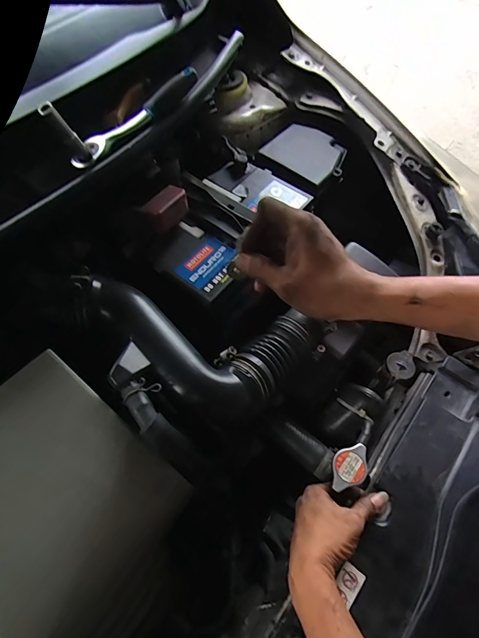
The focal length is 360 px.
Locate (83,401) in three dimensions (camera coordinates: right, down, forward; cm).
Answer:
(-15.9, 8.4, 36.9)

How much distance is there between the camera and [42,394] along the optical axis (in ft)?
1.177

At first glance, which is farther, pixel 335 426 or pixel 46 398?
pixel 335 426

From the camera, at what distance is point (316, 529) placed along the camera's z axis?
402mm

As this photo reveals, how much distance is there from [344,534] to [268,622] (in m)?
0.139

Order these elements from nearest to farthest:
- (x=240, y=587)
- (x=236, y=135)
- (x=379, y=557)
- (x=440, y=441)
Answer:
(x=379, y=557), (x=440, y=441), (x=240, y=587), (x=236, y=135)

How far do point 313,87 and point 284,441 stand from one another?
2.016ft

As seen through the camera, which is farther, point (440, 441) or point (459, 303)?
point (440, 441)

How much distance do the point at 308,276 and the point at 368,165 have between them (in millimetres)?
469

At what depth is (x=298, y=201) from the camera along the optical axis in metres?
0.550

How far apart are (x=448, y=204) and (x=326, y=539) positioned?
0.533 m

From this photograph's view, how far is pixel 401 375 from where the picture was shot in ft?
1.731

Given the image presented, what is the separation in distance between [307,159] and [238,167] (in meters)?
0.123

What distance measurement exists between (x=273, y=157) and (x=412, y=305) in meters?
0.414

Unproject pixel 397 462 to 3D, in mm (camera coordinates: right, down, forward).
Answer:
(209, 190, 478)

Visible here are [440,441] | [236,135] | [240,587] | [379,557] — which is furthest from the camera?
[236,135]

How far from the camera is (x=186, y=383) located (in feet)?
1.311

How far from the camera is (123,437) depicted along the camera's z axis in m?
0.368

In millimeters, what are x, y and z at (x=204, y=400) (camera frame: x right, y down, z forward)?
(-39, 90, 400)

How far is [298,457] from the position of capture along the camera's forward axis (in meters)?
0.512

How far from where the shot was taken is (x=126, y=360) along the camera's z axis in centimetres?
38.6

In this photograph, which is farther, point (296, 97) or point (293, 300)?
point (296, 97)

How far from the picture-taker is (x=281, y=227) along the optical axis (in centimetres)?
32.4
